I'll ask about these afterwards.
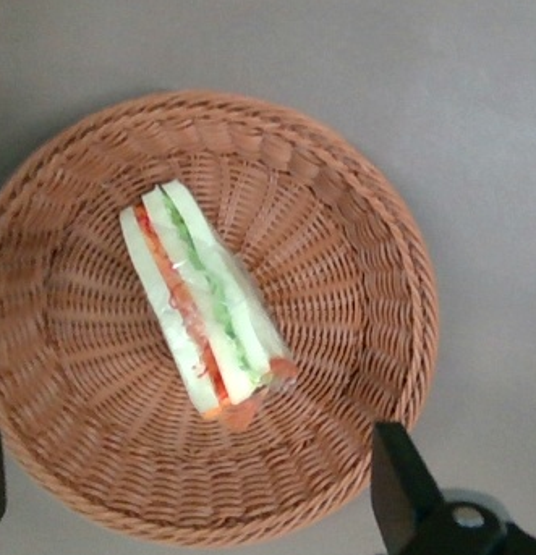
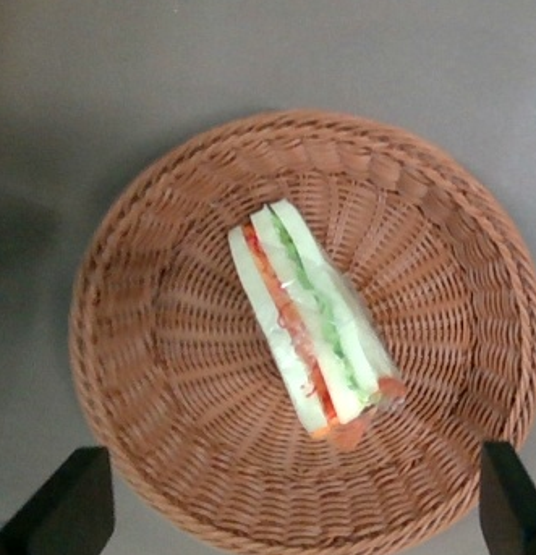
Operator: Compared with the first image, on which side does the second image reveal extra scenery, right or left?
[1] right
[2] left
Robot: [2] left
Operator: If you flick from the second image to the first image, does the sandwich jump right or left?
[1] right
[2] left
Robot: [2] left
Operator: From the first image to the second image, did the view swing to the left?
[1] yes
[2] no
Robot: [1] yes
